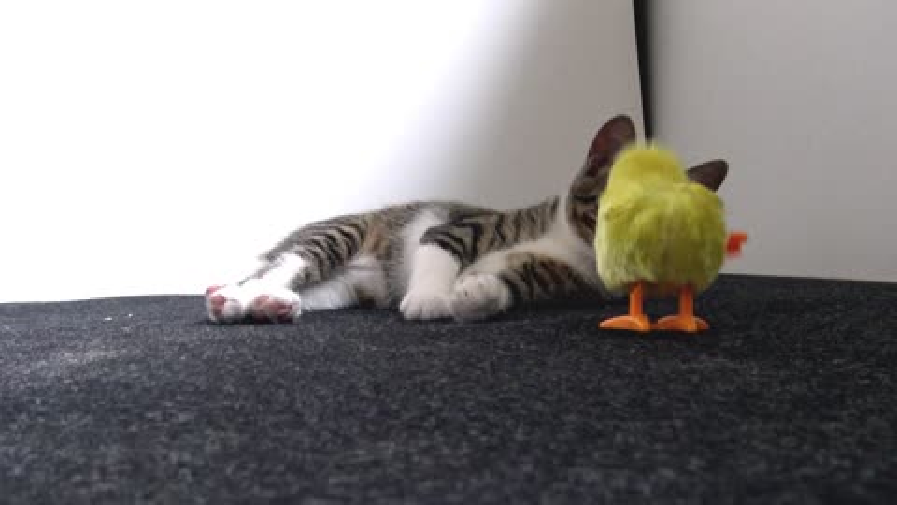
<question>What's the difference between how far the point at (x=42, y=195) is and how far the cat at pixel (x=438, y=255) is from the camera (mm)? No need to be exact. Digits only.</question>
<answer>268</answer>
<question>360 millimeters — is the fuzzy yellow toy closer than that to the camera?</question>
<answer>no</answer>
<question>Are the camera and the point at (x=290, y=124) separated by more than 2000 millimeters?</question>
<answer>no</answer>
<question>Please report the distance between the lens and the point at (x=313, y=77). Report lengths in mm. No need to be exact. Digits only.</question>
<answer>1214</answer>
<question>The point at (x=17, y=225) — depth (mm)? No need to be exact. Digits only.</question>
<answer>1178</answer>
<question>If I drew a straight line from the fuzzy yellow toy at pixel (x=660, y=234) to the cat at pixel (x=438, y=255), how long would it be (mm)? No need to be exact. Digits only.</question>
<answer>266</answer>
